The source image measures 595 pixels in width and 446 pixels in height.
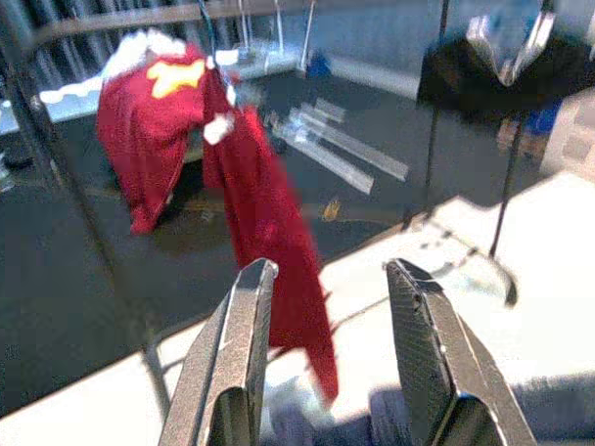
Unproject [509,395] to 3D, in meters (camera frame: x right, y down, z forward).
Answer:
(0.038, 0.031, 0.070)

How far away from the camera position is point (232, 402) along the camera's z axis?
0.07 m

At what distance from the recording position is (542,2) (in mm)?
840

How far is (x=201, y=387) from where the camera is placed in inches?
2.80

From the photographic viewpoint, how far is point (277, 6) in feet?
1.81

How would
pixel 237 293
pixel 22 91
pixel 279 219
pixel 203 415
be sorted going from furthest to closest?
pixel 279 219 → pixel 22 91 → pixel 237 293 → pixel 203 415

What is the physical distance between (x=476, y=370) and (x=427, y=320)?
0.01 metres

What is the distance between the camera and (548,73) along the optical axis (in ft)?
2.56

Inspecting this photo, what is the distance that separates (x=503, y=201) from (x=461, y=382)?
1.19m

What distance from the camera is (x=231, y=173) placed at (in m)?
0.57

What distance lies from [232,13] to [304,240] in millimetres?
331

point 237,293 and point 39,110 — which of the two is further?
point 39,110

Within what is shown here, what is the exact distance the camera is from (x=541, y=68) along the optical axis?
30.85 inches

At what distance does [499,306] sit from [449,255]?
25.1 centimetres

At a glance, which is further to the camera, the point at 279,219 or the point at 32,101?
the point at 279,219

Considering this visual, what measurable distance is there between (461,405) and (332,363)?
70.9 centimetres

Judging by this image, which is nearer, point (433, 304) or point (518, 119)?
point (433, 304)

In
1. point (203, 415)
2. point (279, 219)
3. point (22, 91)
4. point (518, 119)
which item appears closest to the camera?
point (203, 415)

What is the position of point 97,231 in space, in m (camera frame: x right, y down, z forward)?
(-0.276, 0.011, 0.551)

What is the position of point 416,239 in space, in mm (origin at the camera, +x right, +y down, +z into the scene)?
(454, 60, 1494)

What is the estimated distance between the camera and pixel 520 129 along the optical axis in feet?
3.23

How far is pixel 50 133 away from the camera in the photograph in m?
0.47
